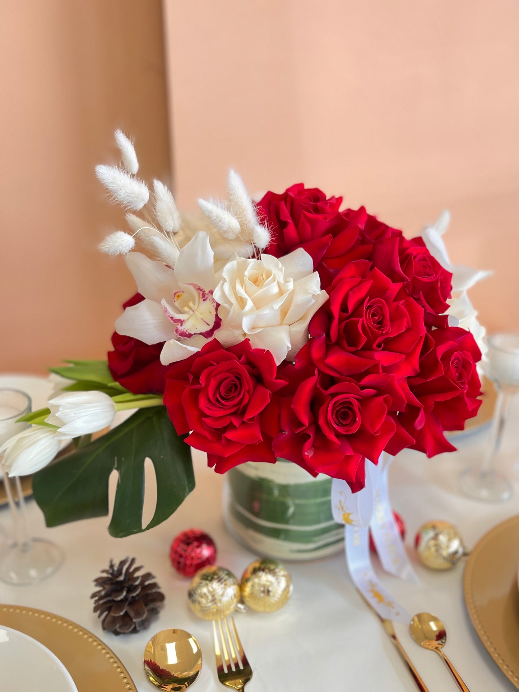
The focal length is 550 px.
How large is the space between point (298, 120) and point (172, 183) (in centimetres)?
31

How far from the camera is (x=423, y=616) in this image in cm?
57

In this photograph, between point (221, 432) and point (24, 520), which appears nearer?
point (221, 432)

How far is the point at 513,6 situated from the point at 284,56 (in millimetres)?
506

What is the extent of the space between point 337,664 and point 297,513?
150mm

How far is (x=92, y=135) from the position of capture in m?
1.16

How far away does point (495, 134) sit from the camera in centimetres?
129

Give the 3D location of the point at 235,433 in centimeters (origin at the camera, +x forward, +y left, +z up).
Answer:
(46, 2, -7)

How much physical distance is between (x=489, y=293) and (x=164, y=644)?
1.22 meters

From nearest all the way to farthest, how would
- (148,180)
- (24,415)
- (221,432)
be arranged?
(221,432)
(24,415)
(148,180)

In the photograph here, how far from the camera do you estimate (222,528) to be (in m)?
0.72

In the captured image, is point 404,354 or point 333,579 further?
point 333,579

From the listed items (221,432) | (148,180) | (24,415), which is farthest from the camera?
(148,180)

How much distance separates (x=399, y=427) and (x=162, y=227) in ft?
0.96

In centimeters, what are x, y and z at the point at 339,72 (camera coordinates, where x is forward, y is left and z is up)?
(120, -18, 60)

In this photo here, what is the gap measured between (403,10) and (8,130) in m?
0.85

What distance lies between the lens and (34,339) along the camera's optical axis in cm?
130

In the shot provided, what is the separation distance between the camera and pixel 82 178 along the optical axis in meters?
1.19

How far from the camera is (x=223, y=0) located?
1076 mm

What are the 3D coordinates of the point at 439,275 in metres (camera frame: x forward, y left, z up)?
(0.54, -0.18, 0.07)

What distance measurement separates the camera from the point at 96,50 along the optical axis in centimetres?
110

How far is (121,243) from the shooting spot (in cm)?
50

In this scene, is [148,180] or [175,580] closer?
[175,580]
